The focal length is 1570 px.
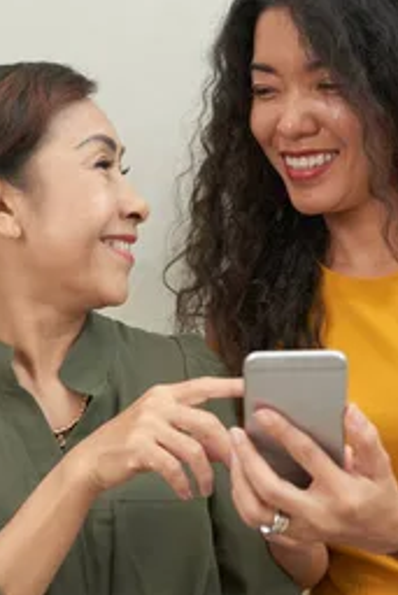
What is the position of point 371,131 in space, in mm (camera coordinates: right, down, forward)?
(189, -183, 1716)

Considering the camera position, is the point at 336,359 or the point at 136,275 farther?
the point at 136,275

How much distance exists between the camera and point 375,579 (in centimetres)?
168

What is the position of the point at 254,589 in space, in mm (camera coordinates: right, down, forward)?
(59, 307, 1646)

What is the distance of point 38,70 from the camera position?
163 centimetres

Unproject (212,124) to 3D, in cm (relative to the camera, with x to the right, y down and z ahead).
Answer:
(2, -21, 191)

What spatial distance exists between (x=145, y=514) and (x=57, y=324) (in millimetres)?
220

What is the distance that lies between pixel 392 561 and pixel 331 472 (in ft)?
1.04

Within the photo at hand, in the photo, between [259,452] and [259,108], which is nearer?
[259,452]

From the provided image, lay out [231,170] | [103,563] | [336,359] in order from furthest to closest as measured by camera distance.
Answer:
1. [231,170]
2. [103,563]
3. [336,359]

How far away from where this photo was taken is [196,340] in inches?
70.2

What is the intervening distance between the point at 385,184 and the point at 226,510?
0.40m

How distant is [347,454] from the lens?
140 cm

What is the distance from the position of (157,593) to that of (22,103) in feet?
1.69

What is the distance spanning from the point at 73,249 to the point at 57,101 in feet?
0.52

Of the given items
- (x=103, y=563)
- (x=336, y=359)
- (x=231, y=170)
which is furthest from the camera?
(x=231, y=170)

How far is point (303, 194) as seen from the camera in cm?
174

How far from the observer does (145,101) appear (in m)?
2.21

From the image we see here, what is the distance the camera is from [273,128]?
5.75 ft

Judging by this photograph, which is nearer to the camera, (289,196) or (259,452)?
(259,452)

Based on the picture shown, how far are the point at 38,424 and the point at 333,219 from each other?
1.46ft

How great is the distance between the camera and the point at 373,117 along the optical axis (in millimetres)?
1711

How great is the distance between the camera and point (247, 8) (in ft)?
5.95
